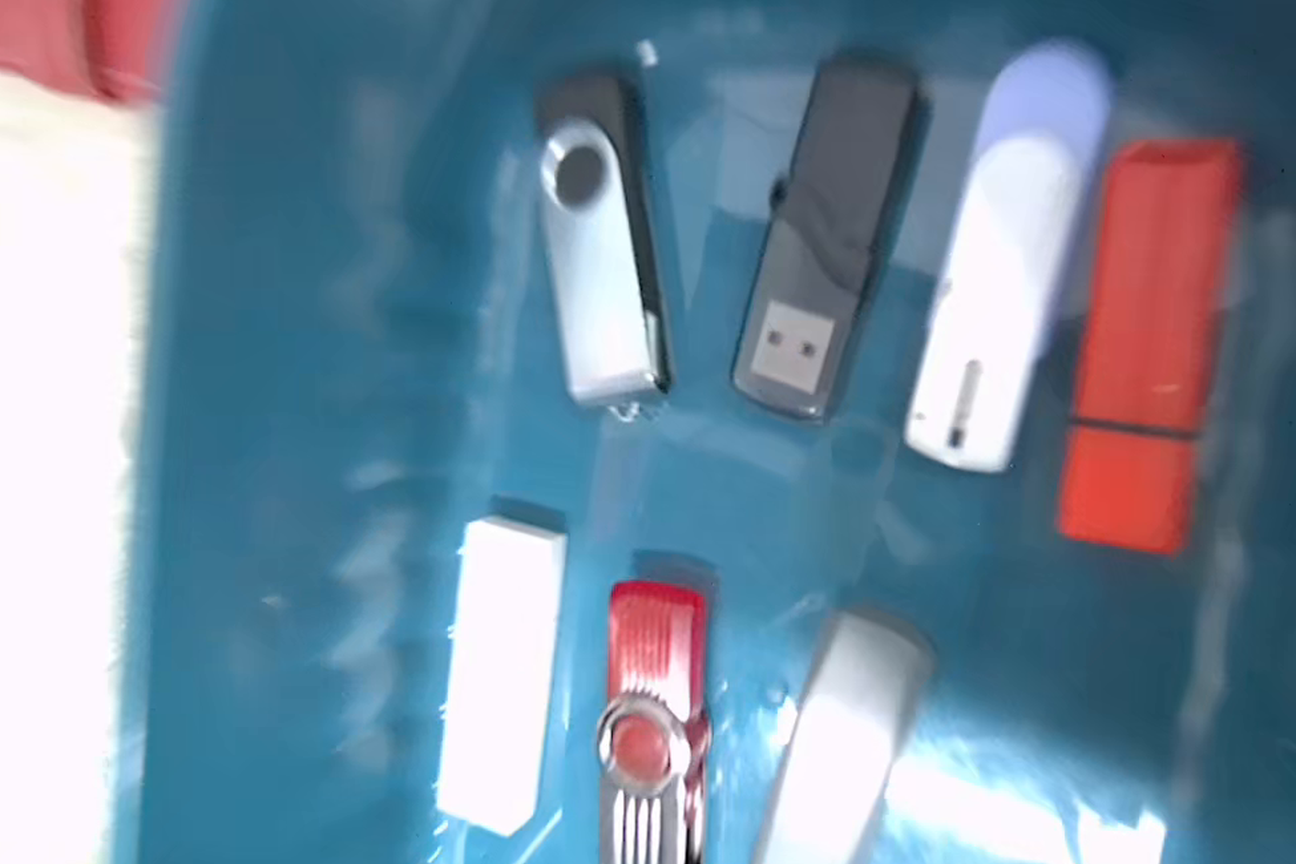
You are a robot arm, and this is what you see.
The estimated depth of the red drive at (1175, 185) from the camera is 13 centimeters.
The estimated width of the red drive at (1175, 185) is 2 centimeters.
